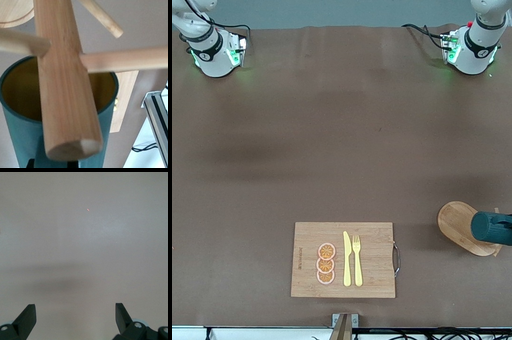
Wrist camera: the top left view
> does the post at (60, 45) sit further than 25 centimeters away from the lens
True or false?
false
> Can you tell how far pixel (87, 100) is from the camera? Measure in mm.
roughly 102 millimeters
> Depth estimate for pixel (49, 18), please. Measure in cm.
roughly 13 centimeters
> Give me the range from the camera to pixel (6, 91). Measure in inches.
roughly 6 inches
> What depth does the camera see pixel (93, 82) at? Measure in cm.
roughly 18 centimeters
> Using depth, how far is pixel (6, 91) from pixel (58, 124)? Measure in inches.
roughly 3 inches
